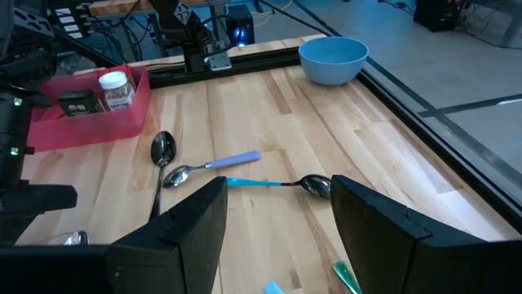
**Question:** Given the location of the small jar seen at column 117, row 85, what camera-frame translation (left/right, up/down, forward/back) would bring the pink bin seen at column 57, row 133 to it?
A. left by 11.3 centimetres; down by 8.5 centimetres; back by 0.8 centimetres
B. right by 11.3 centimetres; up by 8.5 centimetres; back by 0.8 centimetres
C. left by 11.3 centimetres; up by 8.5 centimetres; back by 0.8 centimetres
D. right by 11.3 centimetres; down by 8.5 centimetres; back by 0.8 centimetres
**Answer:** B

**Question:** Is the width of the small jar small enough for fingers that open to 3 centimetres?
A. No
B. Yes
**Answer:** A

